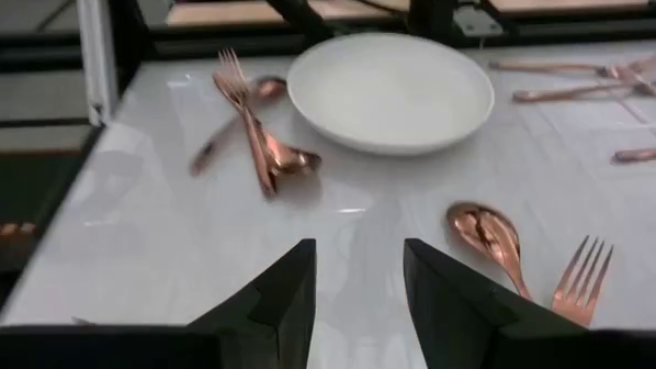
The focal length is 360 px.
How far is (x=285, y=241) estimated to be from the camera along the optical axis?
9.95 inches

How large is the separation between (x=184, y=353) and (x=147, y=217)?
10.48 inches

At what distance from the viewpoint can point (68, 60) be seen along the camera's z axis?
415 millimetres

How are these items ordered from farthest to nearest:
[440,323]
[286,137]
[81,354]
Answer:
[286,137] > [440,323] > [81,354]

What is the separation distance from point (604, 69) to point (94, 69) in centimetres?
55.0

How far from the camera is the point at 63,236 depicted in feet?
0.845

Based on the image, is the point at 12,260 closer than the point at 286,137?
Yes

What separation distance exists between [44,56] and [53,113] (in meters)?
0.103

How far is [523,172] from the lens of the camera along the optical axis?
0.975ft

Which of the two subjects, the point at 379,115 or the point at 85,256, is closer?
the point at 85,256

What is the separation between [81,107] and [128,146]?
0.324ft

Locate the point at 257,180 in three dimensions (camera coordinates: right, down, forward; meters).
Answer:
(-0.058, -0.003, 0.293)

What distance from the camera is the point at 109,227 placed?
26.4 centimetres

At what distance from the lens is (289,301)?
65 millimetres

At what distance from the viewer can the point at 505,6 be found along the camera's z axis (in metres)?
0.489

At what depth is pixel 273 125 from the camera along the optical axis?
0.339m

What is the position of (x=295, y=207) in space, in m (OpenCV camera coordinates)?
(-0.025, 0.017, 0.274)

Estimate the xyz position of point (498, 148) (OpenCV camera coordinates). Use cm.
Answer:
(15.3, -3.2, 31.8)

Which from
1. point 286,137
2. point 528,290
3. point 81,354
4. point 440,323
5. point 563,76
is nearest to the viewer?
point 81,354

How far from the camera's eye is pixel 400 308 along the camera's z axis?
219mm

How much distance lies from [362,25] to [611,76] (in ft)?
0.957

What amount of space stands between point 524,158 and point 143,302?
1.044 feet

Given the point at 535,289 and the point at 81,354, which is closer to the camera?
the point at 81,354
